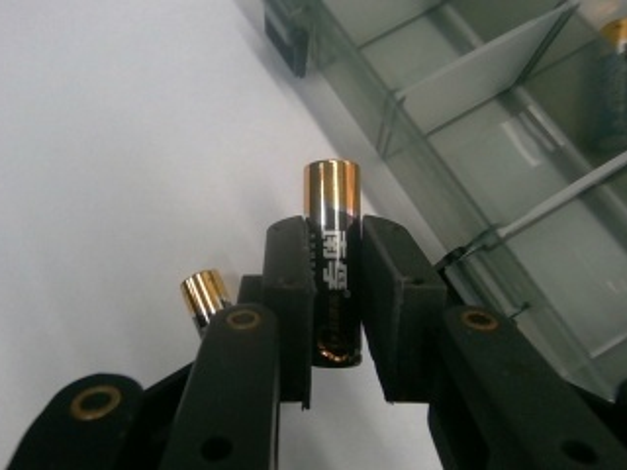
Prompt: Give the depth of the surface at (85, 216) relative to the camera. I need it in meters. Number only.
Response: 0.163

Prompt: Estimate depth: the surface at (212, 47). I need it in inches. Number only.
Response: 7.2

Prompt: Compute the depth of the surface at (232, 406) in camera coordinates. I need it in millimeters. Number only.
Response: 52

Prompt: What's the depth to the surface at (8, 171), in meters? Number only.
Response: 0.169

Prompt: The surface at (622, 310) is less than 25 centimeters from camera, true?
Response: yes

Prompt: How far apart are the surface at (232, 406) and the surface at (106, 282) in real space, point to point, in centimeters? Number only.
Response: 12.3

